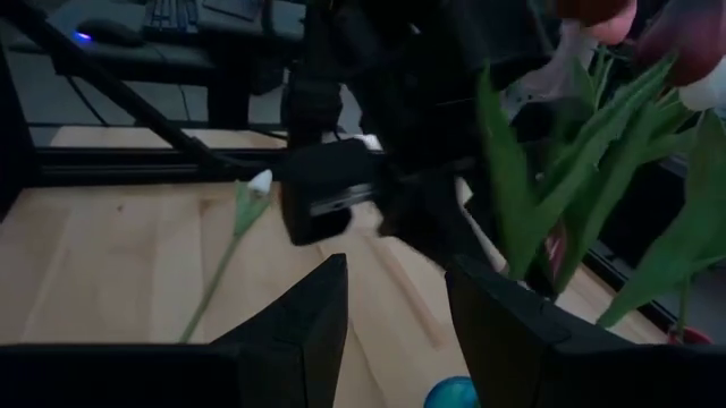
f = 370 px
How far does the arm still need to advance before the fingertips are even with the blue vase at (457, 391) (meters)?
Around 0.085m to go.
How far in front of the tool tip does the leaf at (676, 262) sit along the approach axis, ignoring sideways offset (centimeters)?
About 6.0cm, forward only.
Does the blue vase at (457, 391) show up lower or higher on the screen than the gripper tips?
The blue vase at (457, 391) is lower in the image.
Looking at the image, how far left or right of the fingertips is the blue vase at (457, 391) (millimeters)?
For the blue vase at (457, 391): 49mm to the right.
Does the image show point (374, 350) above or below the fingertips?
Point (374, 350) appears below the fingertips in the image.
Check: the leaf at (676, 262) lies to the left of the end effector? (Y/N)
N
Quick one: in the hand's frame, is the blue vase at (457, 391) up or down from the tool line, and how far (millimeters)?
The up/down move of the end effector in its own frame that lines it up with the blue vase at (457, 391) is 142mm down.
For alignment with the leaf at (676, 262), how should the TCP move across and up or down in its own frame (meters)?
The sideways and vertical offset from the gripper's axis to the leaf at (676, 262) is 0.140m to the right and 0.032m down.
